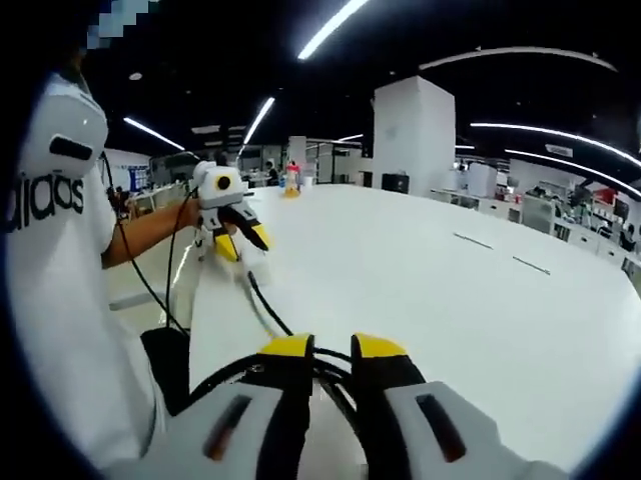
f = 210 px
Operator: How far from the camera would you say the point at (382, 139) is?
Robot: approximately 130.0 inches
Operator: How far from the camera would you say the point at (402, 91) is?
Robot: approximately 104.1 inches
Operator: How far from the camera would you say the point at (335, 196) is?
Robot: approximately 45.4 inches
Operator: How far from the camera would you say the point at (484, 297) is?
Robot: approximately 8.9 inches
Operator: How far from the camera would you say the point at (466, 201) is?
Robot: approximately 95.4 inches
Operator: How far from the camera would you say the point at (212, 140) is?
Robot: approximately 210.8 inches
